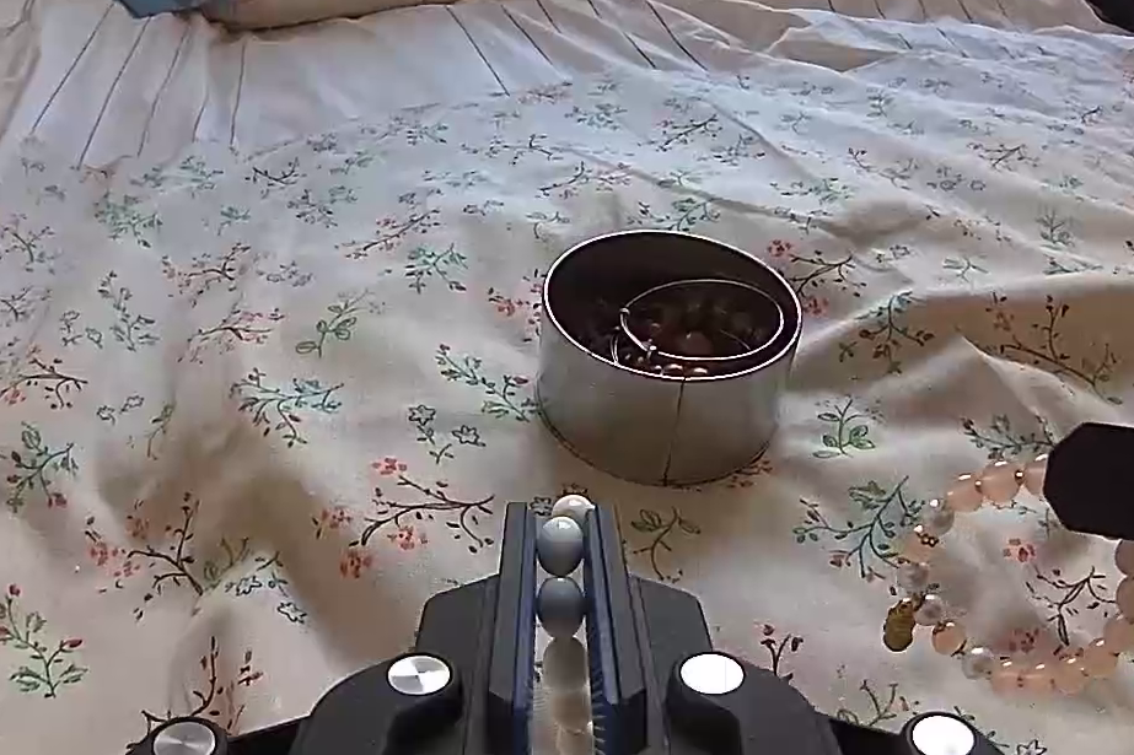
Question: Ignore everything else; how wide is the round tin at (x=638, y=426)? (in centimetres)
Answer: I'd put it at 8.9 cm.

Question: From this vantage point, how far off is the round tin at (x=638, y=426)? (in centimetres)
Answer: It's roughly 25.7 cm from the lens.

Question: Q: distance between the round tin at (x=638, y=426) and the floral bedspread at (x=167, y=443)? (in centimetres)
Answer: Best guess: 18.9 cm.

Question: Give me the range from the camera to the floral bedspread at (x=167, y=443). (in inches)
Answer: Maybe 11.1 in.

